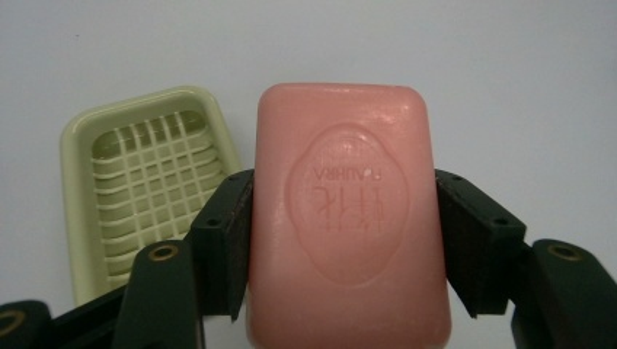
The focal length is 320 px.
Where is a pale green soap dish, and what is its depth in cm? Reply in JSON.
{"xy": [141, 189], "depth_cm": 17.5}
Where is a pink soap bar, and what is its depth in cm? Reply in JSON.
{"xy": [348, 218], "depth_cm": 7.9}
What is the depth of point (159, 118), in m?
0.19
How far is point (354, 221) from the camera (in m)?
0.08
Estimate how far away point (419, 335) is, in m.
0.07
